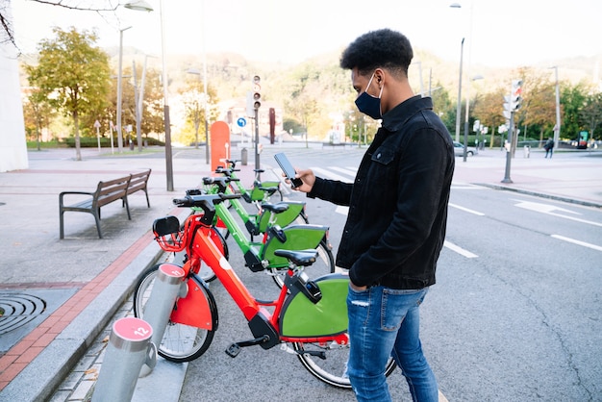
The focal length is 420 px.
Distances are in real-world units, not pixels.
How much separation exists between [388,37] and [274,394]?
2310 mm

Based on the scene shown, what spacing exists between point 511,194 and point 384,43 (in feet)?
42.1

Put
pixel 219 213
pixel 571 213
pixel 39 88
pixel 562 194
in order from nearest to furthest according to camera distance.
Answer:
pixel 219 213, pixel 571 213, pixel 562 194, pixel 39 88

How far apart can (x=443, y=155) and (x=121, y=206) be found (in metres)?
9.11

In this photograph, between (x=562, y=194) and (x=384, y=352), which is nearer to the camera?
(x=384, y=352)

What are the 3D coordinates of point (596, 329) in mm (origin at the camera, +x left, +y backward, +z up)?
(-2668, -3795, -1158)

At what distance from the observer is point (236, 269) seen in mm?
5453

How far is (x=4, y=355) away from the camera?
3020mm

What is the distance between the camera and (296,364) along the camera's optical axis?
3211 mm

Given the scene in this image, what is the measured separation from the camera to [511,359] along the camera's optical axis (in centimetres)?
328

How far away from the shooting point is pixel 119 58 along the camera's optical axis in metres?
33.8

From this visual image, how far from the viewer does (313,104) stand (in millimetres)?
68375

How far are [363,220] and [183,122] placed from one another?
72.3 metres

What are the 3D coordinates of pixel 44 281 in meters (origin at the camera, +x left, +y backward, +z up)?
(2.77, -4.54, -0.87)

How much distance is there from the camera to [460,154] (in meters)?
36.1

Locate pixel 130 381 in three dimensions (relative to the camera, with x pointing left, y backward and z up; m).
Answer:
(0.75, -1.85, -0.79)

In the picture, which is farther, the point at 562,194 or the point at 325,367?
the point at 562,194

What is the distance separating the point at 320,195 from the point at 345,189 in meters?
0.15

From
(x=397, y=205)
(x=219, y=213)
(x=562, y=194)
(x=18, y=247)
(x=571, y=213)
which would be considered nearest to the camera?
(x=397, y=205)

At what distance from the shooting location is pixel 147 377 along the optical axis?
2.93 meters

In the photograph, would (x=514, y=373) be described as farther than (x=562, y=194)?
No

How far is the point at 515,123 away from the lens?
136ft

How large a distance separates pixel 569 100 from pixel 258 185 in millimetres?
64290
